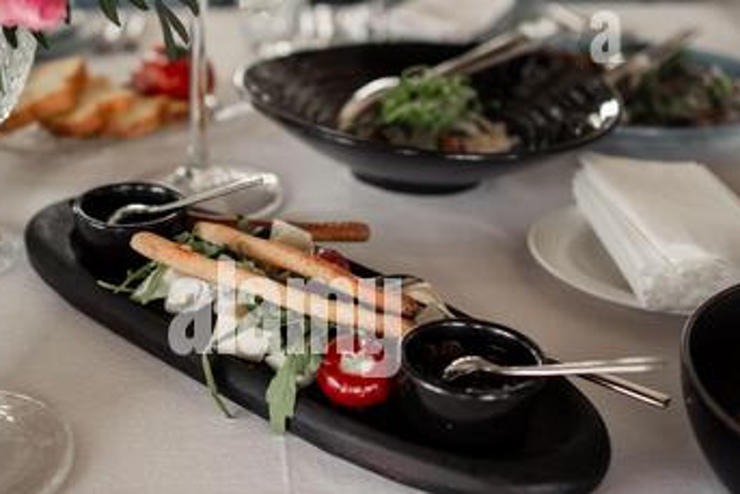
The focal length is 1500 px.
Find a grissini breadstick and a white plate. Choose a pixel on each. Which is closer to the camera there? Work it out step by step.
Grissini breadstick: pixel (266, 287), depth ~ 85.7 cm
White plate: pixel (579, 257), depth ~ 102.5 cm
Compare the depths: 85.7 < 102.5
Closer to the camera: grissini breadstick
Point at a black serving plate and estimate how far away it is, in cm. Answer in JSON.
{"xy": [346, 432], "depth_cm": 81.7}
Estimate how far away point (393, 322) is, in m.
0.85
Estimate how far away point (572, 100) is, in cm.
116.2
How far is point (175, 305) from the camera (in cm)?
91.5
